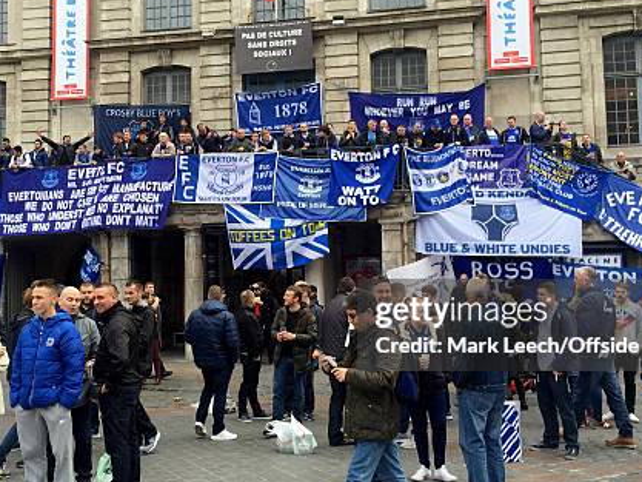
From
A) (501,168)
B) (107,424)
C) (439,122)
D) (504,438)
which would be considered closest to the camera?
(107,424)

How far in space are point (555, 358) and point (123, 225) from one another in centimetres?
1293

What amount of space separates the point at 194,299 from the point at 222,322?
9595 mm

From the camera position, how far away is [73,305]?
307 inches

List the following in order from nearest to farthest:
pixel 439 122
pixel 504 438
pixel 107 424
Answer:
1. pixel 107 424
2. pixel 504 438
3. pixel 439 122

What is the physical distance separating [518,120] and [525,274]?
635 centimetres

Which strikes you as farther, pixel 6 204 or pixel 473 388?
pixel 6 204

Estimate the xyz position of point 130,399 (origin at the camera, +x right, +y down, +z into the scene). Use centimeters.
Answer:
(-173, 143, 752)

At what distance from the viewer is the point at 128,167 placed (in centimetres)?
1916

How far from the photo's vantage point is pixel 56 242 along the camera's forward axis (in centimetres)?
2374

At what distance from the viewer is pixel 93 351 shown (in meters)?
8.56

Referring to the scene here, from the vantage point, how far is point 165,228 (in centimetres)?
2036

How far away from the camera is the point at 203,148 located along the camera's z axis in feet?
63.6

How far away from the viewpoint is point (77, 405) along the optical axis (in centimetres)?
744

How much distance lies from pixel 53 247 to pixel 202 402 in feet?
47.6

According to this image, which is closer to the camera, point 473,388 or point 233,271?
point 473,388

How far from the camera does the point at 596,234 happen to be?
17.9m

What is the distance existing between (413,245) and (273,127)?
5708 millimetres

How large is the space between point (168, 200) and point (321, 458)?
10.5 metres

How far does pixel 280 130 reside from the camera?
22.1m

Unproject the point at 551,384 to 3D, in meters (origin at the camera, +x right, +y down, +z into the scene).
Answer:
(2.63, 1.63, 9.80)

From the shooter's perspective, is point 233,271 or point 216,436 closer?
point 216,436

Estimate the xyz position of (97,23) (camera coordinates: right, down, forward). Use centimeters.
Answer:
(-675, -657, 2470)
